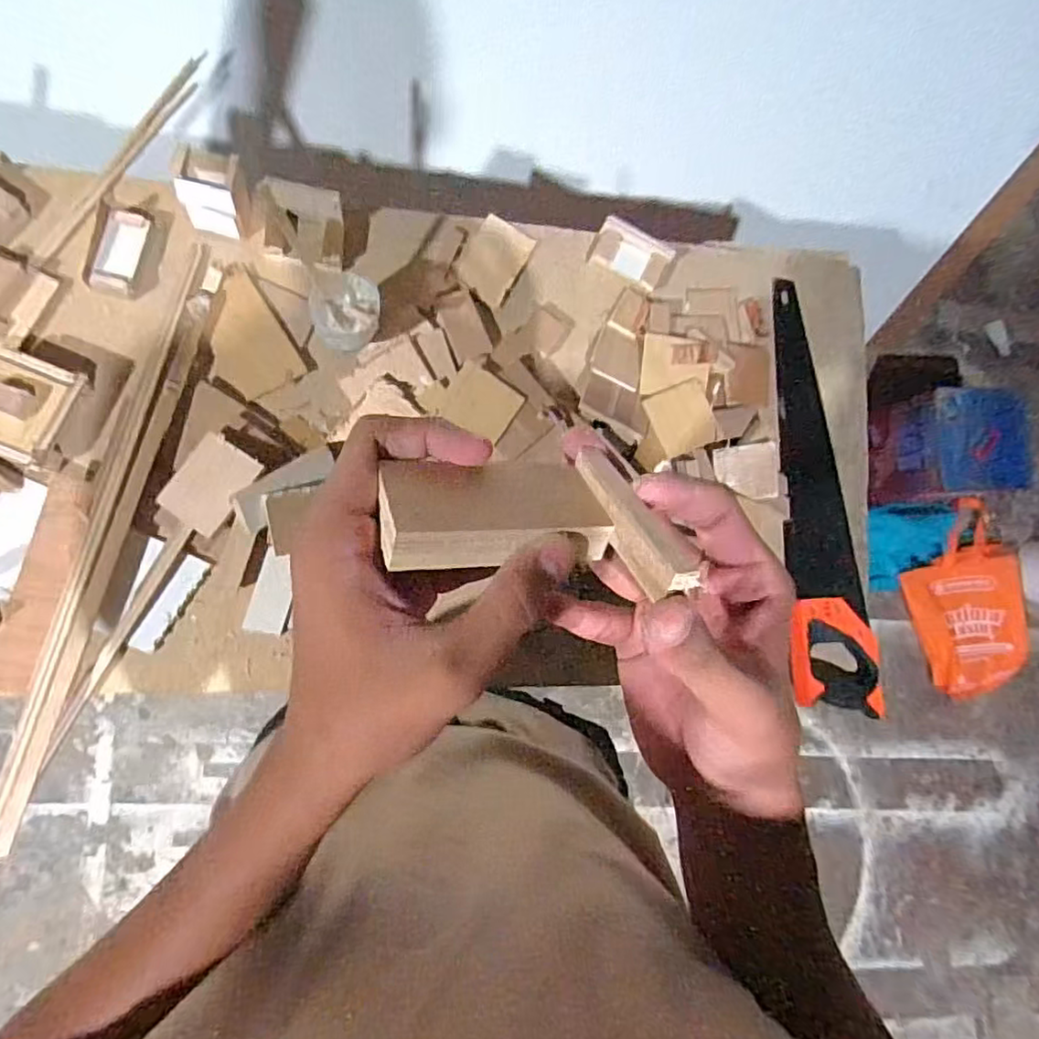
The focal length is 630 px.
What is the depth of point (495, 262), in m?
0.72
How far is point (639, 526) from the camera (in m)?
0.23
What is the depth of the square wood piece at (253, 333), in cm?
66.1
